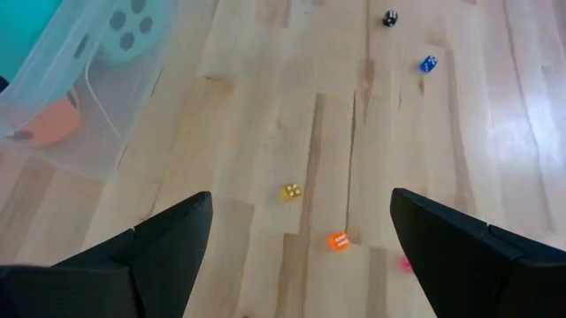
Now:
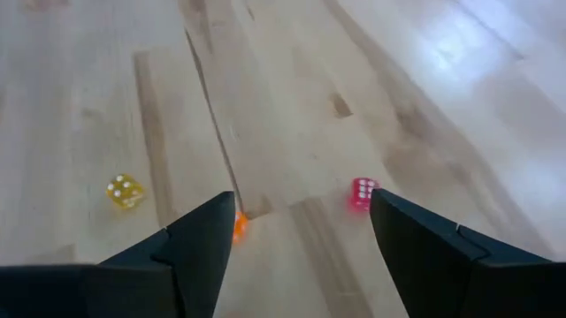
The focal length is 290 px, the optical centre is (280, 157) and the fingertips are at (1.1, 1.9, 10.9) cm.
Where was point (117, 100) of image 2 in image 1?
[298, 124]
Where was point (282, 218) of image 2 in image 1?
[363, 253]
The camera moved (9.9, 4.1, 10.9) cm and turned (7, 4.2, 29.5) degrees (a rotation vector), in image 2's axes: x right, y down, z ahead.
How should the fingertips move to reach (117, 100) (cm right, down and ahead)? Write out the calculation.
In image 1: (298, 124)
Lens distortion: small
Corrected for the turn = (298, 124) rotated by (-7, -4.2, -29.5) degrees = (268, 159)
Shift in x = 268 - 117 = 151 px
Pixels from centre = 268 - 280 = -12 px
Depth = (focal length · move right - pixels from centre · move ahead) / shift = (290 · 9.9 - (-12) · 10.9) / 151 = (2871 - (-130.8)) / 151 = 3001.8 / 151 = 19.9 cm
Right of the camera ≈ -11.4 cm
Down from the camera ≈ -4.0 cm
Offset = (right, down, depth) - fingertips = (-11.4, -4.0, 19.9) - (1.1, 1.9, 10.9) = (-12.5, -5.9, 9.0) cm
Is that point where the fingertips would close? no
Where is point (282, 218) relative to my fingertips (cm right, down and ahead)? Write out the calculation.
In image 1: (363, 253)
Lens distortion: small
Corrected for the turn = (363, 253) rotated by (-7, -4.2, -29.5) degrees = (390, 240)
Shift in x = 390 - 282 = 108 px
Pixels from centre = 390 - 280 = 110 px
Depth = (focal length · move right - pixels from centre · move ahead) / shift = (290 · 9.9 - 110 · 10.9) / 108 = (2871 - 1199) / 108 = 1672 / 108 = 15.5 cm
Right of the camera = (x - centre x) · depth / focal length = (282 - 280) · 15.5 / 290 = 0.1 cm
Down from the camera = (y - centre y) · depth / focal length = (218 - 157) · 15.5 / 290 = 3.3 cm
Offset = (right, down, depth) - fingertips = (0.1, 3.3, 15.5) - (1.1, 1.9, 10.9) = (-1.0, 1.4, 4.6) cm
Is that point where the fingertips would close? no
